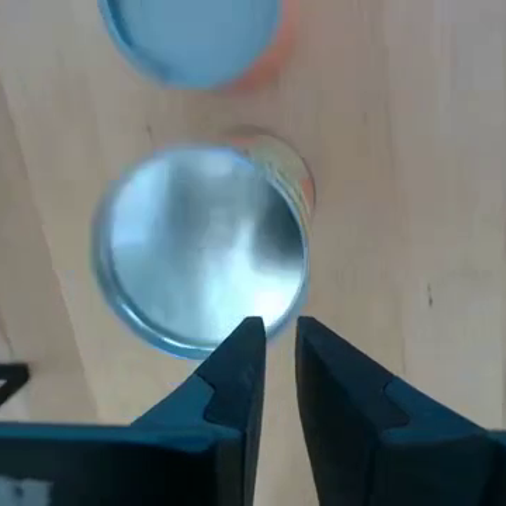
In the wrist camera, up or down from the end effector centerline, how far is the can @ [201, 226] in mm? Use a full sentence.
Viewed through the wrist-mounted camera, the can @ [201, 226] is displaced vertically from the gripper's boresight by 17 mm up.
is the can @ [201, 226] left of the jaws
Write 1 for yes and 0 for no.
1
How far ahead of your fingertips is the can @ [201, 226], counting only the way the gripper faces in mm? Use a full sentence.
The forward distance from the fingertips along the gripper's pointing direction to the can @ [201, 226] is 37 mm.
